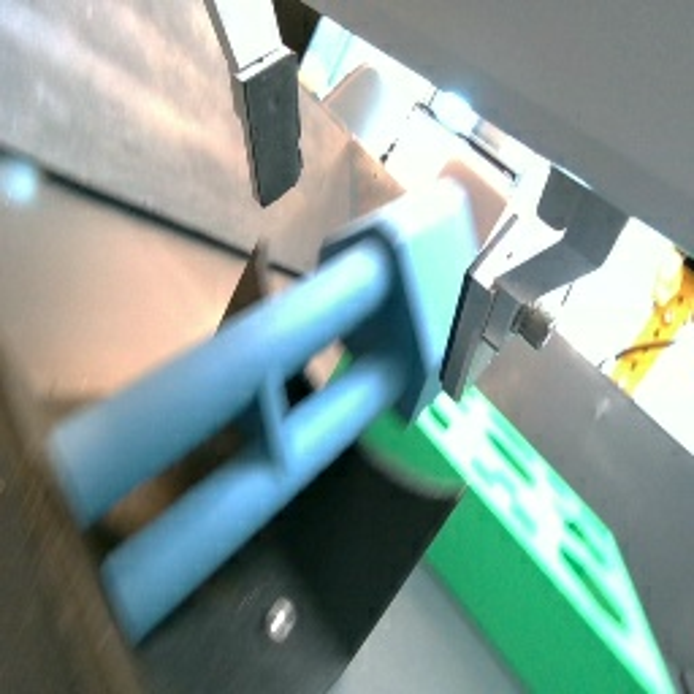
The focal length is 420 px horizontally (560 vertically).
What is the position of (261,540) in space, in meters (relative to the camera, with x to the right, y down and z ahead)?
(-0.032, 0.060, 0.173)

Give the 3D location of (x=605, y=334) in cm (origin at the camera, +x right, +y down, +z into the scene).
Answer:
(118.0, -4.0, 185.6)

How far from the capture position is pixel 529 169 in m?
2.419

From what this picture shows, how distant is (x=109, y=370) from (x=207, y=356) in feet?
0.356

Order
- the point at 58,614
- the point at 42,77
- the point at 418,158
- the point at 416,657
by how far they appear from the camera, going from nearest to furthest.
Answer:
the point at 58,614 < the point at 416,657 < the point at 42,77 < the point at 418,158

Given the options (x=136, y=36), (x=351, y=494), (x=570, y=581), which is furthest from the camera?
(x=136, y=36)

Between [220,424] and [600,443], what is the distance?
0.516 m

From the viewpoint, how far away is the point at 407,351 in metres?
0.159

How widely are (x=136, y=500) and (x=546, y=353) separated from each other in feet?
1.689

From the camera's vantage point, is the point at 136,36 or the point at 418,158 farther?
the point at 418,158

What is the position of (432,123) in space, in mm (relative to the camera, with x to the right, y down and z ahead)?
(564, -1015, 2548)

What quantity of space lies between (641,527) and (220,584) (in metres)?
0.501

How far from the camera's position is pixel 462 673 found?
21.1 centimetres

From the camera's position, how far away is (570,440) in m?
0.508

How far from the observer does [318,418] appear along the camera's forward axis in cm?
14.2

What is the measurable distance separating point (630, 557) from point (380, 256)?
483mm

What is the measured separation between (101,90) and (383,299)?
28.1 cm

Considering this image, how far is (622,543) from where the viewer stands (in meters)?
0.469

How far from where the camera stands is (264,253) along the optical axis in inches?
7.68

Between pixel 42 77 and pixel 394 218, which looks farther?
pixel 42 77

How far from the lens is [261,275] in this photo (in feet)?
0.627

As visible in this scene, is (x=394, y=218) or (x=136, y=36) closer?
(x=394, y=218)

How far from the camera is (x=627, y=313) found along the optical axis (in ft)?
5.986
